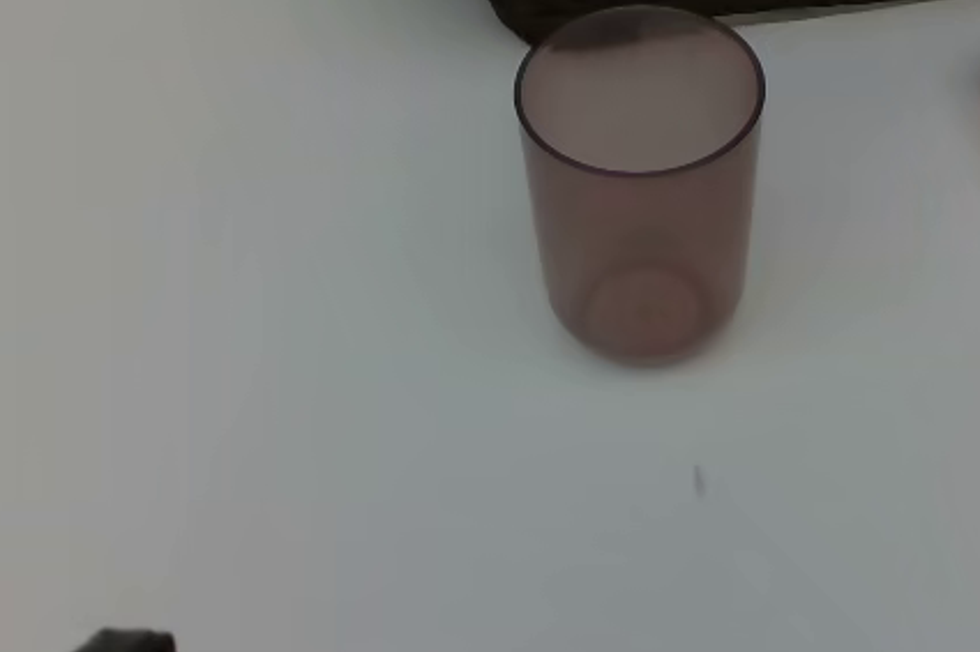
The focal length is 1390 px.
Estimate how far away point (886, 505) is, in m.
0.404
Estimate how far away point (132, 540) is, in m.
0.404
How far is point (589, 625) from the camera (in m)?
0.384
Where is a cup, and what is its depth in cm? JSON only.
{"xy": [642, 180], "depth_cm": 35.7}
